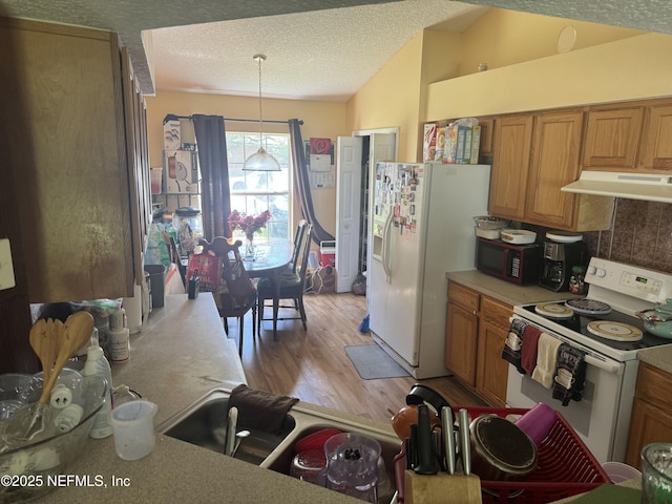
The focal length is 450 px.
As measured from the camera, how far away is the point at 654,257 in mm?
2537

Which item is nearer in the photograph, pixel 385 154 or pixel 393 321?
pixel 393 321

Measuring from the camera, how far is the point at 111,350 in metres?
1.83

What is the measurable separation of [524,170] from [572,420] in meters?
1.58

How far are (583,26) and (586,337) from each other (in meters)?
2.04

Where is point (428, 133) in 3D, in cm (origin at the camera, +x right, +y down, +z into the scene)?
(79, -100, 381)

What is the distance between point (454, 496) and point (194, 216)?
5126 mm

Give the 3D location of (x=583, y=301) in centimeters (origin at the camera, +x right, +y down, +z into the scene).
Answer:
(147, 30, 268)

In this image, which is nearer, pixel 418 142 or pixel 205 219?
pixel 418 142

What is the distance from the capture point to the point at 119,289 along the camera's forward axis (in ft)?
4.13

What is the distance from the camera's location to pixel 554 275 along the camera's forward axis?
2965 mm

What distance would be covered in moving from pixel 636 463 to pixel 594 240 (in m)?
1.35

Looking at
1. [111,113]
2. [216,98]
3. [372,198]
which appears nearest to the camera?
[111,113]

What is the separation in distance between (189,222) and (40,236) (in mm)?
4438

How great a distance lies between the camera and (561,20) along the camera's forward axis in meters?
3.06

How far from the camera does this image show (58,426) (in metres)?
0.93

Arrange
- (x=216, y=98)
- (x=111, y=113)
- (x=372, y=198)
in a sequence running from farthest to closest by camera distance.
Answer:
(x=216, y=98)
(x=372, y=198)
(x=111, y=113)

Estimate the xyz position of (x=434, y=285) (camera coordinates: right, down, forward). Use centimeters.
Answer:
(75, 25, 347)

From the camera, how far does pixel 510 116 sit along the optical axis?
316 centimetres

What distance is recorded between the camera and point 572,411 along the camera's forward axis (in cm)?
236

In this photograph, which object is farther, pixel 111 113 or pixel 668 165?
pixel 668 165

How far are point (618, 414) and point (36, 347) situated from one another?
7.70 ft

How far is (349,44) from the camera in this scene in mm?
4168
